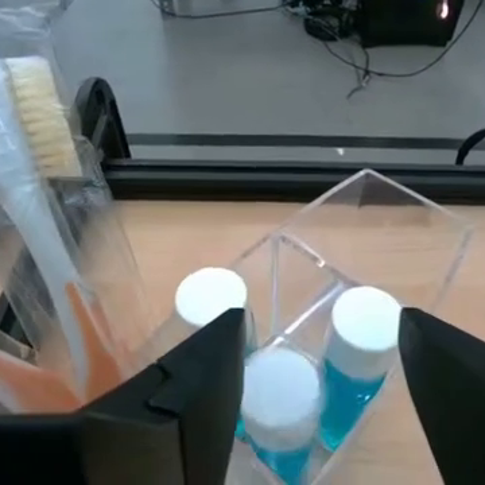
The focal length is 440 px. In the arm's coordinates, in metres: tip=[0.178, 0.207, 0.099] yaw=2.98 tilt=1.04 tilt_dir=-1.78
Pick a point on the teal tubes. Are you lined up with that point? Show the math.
Teal tubes: pixel (364, 353)
Going straight down, the gripper lands at: (309, 363)
Offset right in the picture ≈ 0.016 m
Offset up in the picture ≈ 0.003 m
Picture right, in the arm's axes = (cos(yaw), sin(yaw)) = (cos(2.98), sin(2.98)) = (-0.987, 0.161)
Picture up, in the arm's axes = (-sin(yaw), cos(yaw)) = (-0.161, -0.987)
Move = offset right × picture right + offset up × picture up = 0.016 × (-0.987, 0.161) + 0.003 × (-0.161, -0.987) = (-0.016, 0.000) m
New position = tip + move = (0.178, 0.207) + (-0.016, 0.000) = (0.162, 0.207) m
Length of the move = √((-0.016)² + 0.000²) = 0.016 m
Lined up (within 0.02 m)? 0.016 < 0.02, so yes
